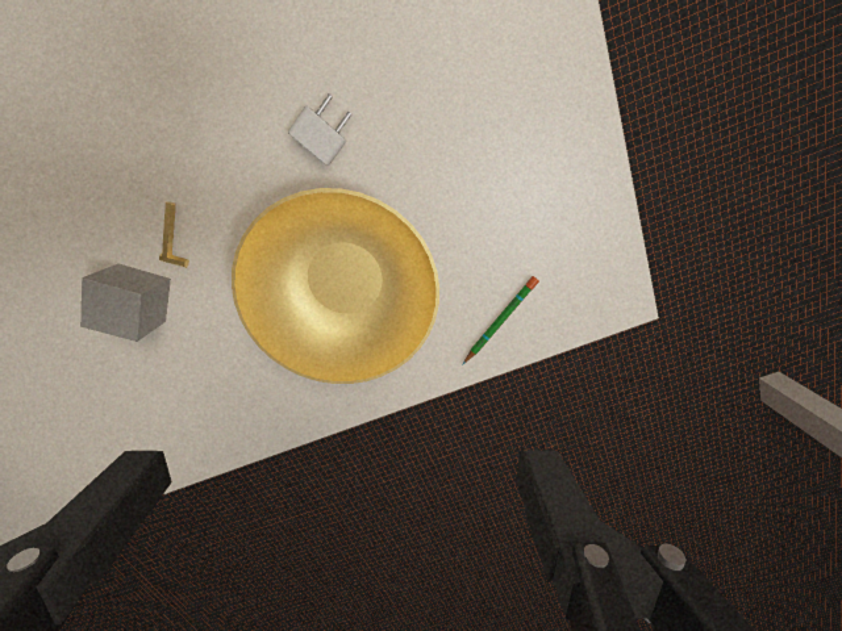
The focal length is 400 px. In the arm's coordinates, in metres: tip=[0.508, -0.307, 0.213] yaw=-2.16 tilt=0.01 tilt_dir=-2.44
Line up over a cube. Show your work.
Cube: pixel (124, 301)
Where the gripper would land: (389, 247)
Error right in the picture: about -0.220 m
Error up in the picture: about -0.040 m
Picture right, in the arm's axes = (cos(yaw), sin(yaw)) = (cos(-2.16), sin(-2.16)) = (-0.556, -0.831)
Picture up, in the arm's axes = (-sin(yaw), cos(yaw)) = (0.831, -0.556)
Move = error right * picture right + error up * picture up = -0.220 * (-0.556, -0.831) + (-0.040) * (0.831, -0.556) = (0.089, 0.205) m
Target = tip + move = (0.508, -0.307) + (0.089, 0.205) = (0.597, -0.102) m
Distance to move = sqrt(0.089^2 + 0.205^2) = 0.223 m
Lined up already (within 0.02 m)? 0.223 >= 0.02, so no
